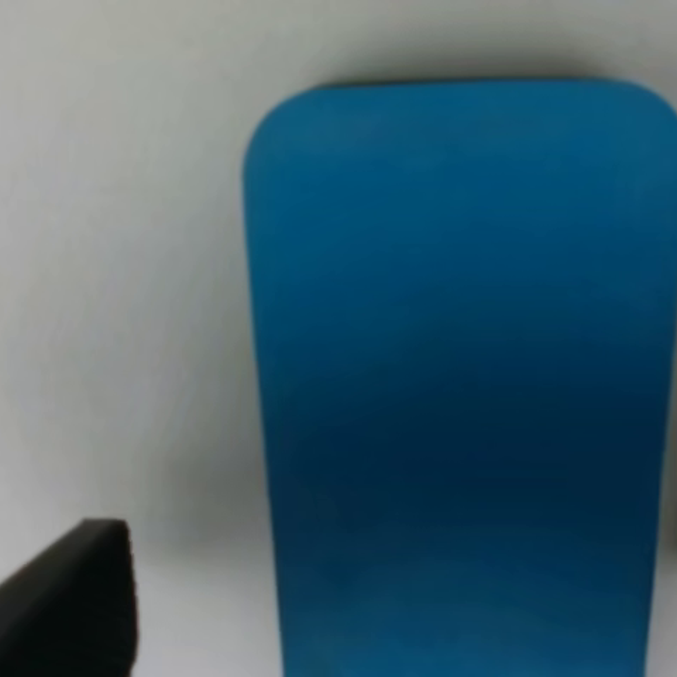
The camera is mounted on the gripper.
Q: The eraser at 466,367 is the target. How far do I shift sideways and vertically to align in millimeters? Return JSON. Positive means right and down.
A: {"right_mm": 5, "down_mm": -32}
